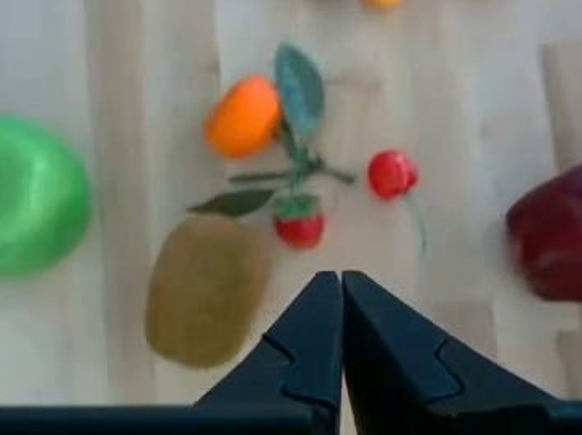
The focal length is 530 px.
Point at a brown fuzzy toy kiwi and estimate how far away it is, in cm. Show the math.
Pixel: (207, 289)
Edge pixels: (179, 362), (232, 219)
Size in pixels = sqrt((232 - 179)**2 + (362 - 219)**2) = 153 px
Physical size ~ 6.8 cm
Distance from the camera = focal length * physical size / size in pixels = 530 * 6.8 / 153 = 23.6 cm
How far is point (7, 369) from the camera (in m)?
0.281
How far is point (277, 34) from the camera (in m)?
0.300
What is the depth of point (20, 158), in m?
0.231
